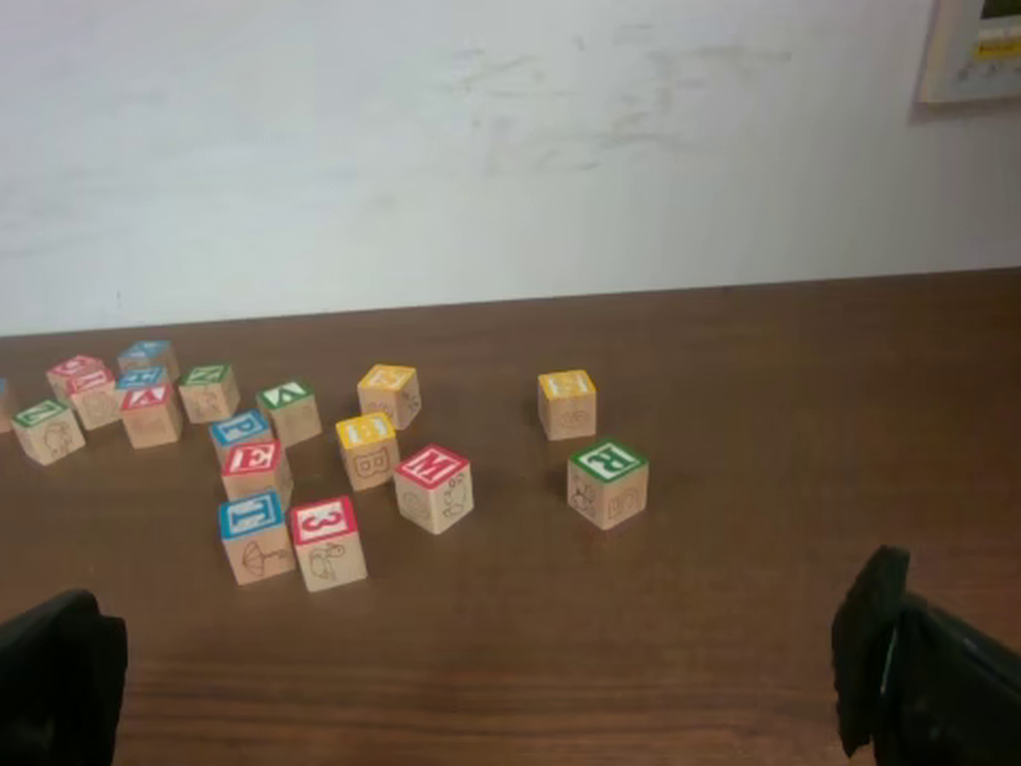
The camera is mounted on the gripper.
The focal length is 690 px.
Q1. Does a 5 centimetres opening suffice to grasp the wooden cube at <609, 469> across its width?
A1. Yes

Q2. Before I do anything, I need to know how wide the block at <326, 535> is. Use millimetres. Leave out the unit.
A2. 30

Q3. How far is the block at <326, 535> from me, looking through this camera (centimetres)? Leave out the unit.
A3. 32.8

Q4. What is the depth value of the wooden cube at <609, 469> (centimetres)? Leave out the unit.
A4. 34.7

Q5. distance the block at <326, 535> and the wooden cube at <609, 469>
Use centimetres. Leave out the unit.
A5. 14.3

